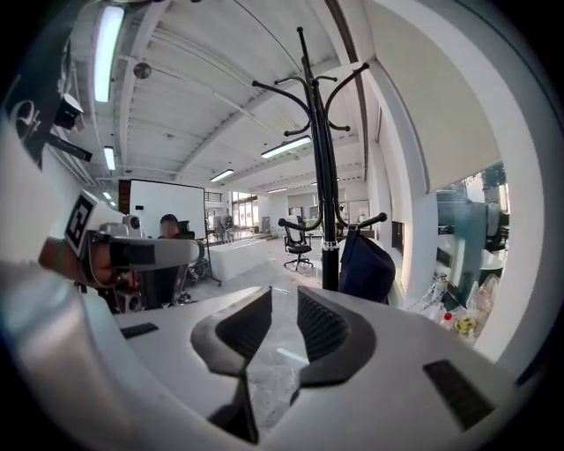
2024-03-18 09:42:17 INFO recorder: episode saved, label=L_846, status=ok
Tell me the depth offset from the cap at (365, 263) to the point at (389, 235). Approximately 187 cm
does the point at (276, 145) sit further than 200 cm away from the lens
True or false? True
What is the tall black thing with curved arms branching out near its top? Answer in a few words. A coat rack
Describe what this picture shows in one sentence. A wide-angle view past a gripper's dark jaws shows a bright white room with a black coat stand holding a dark blue bag, an office chair, a person by some equipment on the left, and plastic bags by a window on the right.
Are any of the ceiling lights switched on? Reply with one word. Yes
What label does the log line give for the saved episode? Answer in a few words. L_846
